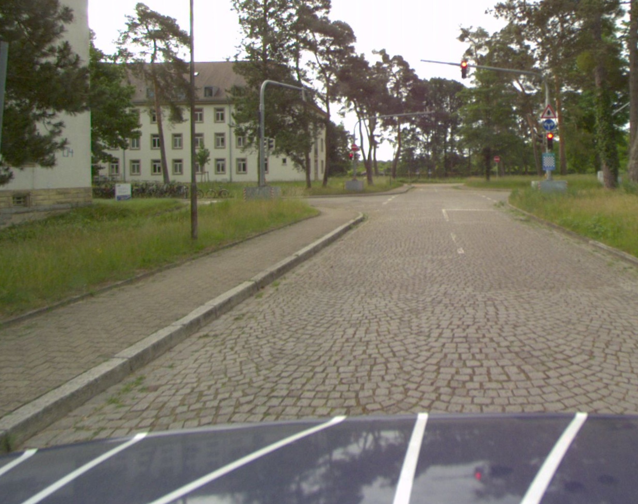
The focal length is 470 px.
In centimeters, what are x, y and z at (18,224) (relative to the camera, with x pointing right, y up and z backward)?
(-1211, 142, -2315)

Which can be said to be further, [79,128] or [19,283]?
[79,128]

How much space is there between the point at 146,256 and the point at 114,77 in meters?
36.5

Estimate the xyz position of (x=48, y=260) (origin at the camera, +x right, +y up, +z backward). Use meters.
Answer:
(-3.80, -0.03, -8.10)

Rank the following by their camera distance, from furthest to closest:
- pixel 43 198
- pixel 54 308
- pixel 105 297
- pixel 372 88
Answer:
pixel 372 88
pixel 43 198
pixel 105 297
pixel 54 308

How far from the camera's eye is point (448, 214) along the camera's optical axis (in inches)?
660

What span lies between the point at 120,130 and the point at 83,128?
1562 cm

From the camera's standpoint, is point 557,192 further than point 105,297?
Yes

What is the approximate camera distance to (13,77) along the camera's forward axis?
11.5 m

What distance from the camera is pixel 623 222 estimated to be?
28.5ft

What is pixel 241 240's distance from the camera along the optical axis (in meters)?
11.5

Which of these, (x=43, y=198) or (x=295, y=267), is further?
(x=43, y=198)

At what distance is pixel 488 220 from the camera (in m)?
15.3

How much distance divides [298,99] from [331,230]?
2577cm

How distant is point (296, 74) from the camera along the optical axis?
39697mm

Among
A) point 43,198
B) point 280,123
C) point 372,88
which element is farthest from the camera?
point 372,88

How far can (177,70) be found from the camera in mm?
55630

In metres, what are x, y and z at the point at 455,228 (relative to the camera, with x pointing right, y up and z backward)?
(4.01, 0.65, -13.17)

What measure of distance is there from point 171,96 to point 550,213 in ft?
176

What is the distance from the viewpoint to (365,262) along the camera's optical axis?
377 inches

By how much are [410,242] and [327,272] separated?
10.5ft

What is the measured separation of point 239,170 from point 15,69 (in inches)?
2143

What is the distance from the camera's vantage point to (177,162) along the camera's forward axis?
69.3m
